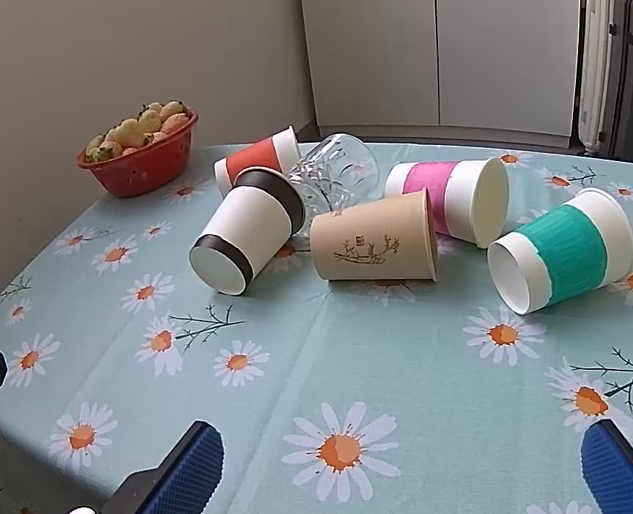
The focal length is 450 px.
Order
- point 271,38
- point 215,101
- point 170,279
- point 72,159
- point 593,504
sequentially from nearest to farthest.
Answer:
point 593,504, point 170,279, point 72,159, point 215,101, point 271,38

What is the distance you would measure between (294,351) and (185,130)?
0.39 meters

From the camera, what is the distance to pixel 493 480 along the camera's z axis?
0.653 ft

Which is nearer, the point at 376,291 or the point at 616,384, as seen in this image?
the point at 616,384

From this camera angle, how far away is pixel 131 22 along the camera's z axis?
900 millimetres

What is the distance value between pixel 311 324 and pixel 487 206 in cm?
16.8

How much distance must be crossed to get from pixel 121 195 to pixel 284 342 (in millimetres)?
400

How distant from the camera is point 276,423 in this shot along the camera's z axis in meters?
0.26

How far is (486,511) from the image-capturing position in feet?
0.61

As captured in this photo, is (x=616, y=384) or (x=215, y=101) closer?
(x=616, y=384)

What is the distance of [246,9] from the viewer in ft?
4.26

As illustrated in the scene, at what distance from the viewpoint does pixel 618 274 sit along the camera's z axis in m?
0.27

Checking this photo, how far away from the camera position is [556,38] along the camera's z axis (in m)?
1.27

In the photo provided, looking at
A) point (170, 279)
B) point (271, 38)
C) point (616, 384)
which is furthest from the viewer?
point (271, 38)

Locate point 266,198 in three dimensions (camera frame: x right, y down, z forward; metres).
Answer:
(-0.042, -0.048, 0.370)

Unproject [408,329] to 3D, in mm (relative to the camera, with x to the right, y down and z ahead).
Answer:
(63, 50, 302)

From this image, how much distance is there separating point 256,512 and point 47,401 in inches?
8.33

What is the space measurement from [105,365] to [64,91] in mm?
715

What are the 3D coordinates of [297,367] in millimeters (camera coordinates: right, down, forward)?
(-14, 73, 294)

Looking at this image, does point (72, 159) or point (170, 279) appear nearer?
point (170, 279)

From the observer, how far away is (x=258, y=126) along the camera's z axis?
59.36 inches

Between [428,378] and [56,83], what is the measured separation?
2.933 ft

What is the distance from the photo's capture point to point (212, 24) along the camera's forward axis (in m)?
1.17
